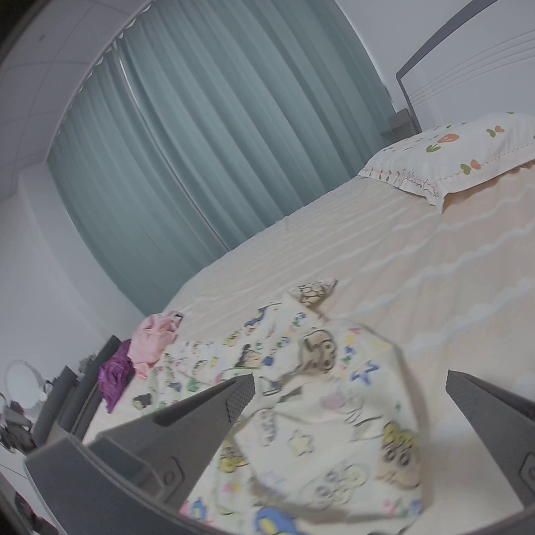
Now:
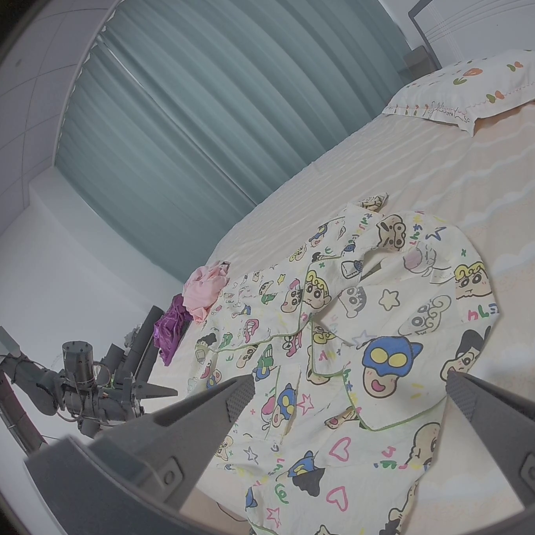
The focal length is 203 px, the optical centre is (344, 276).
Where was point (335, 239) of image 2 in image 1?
[266, 335]
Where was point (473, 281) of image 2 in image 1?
[398, 455]
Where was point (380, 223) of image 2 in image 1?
[304, 339]
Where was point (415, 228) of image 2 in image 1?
[347, 350]
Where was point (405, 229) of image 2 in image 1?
[336, 348]
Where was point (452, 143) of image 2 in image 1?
[417, 220]
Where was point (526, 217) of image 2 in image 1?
[492, 350]
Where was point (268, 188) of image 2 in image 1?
[242, 235]
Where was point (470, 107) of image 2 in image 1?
[441, 179]
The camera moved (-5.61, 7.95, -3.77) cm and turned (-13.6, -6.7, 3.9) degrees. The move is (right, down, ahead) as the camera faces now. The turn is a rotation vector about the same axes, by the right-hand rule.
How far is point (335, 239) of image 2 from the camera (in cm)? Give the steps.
Same point in image 1: (266, 335)
Lens distortion: small
Without the rotation = (266, 335) rotated by (13.6, 6.7, -3.9) degrees = (297, 288)
Shift in y = 288 - 239 = 49 px
Pixels from centre = 288 - 276 = 12 px
Depth = (focal length * move down - pixels from centre * move ahead) / shift = (203 * 7.95 - 12 * (-3.77)) / 49 = (1613.85 - (-45.24)) / 49 = 1659.09 / 49 = 33.9 cm
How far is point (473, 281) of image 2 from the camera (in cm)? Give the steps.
Same point in image 1: (398, 455)
Lens distortion: too large to triangulate
Depth by eye ≈ 15.6 cm
